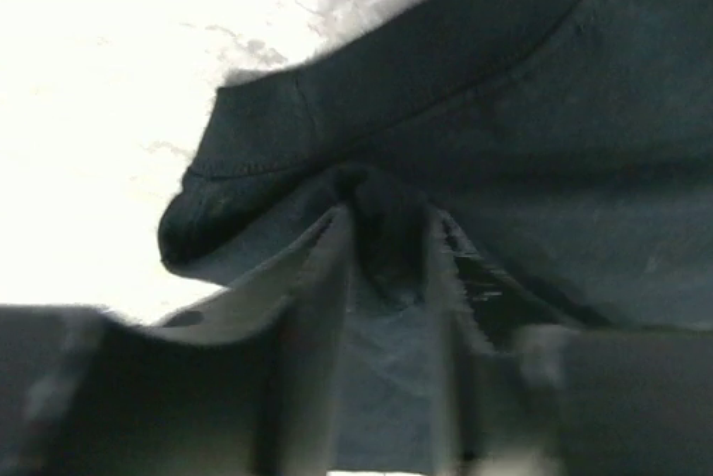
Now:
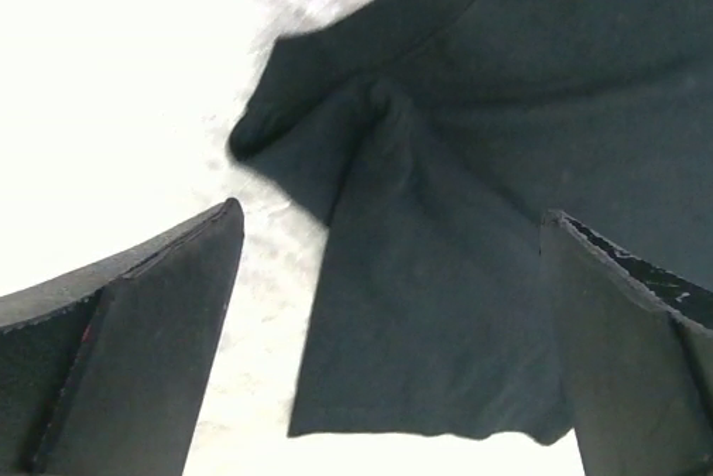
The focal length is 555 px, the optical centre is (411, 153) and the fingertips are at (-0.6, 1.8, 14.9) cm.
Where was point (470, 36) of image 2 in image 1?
[529, 96]
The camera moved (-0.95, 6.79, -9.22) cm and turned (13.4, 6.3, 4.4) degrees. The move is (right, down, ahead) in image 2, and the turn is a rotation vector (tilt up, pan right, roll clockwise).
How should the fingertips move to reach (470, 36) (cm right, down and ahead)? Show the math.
Match in image 1: (529, 96)
Lens distortion: small
Without the rotation = (529, 96) rotated by (-13.4, -6.3, -4.4) degrees = (467, 220)
Disparity in y = 220 - 36 = 184 px
Pixels from centre = 220 - 153 = 67 px
Depth = (focal length * move down - pixels from centre * move ahead) / disparity = (555 * 6.79 - 67 * (-9.22)) / 184 = (3768.45 - (-617.74)) / 184 = 4386.19 / 184 = 23.8 cm
Right of the camera = (x - centre x) * depth / focal length = (470 - 411) * 23.8 / 555 = 2.5 cm
Down from the camera = (y - centre y) * depth / focal length = (36 - 153) * 23.8 / 555 = -5.0 cm
Offset = (right, down, depth) - fingertips = (2.5, -5.0, 23.8) - (-0.6, 1.8, 14.9) = (3.1, -6.8, 8.9) cm
Between the fingers? no
